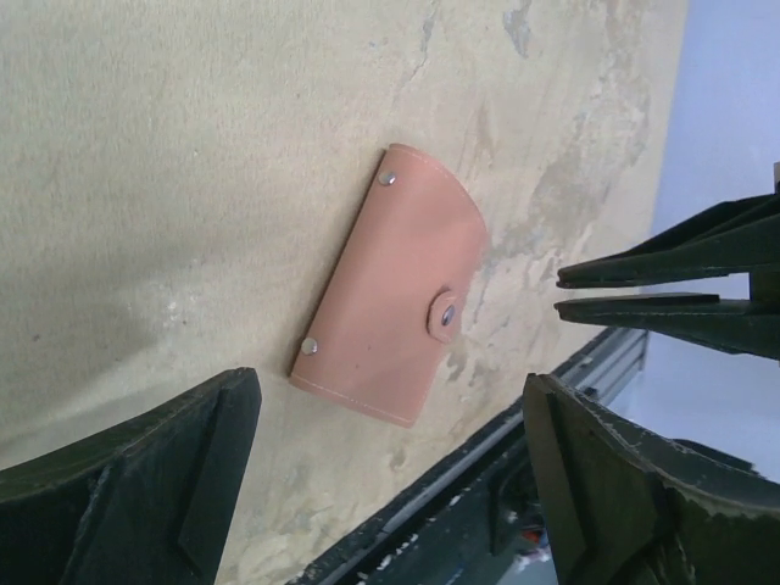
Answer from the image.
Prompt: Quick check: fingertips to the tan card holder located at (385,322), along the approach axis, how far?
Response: 2.2 inches

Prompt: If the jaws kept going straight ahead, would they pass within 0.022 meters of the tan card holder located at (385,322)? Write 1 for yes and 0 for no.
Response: 0

